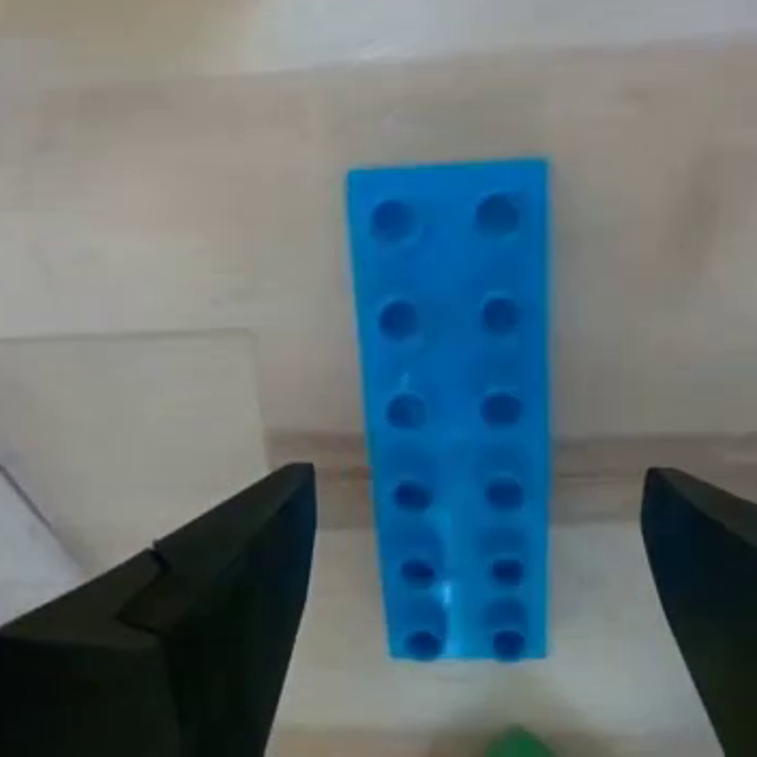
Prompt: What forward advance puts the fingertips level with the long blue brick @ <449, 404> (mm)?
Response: Projected onto the approach axis, the distance from the fingertips to the long blue brick @ <449, 404> comes to 14 mm.

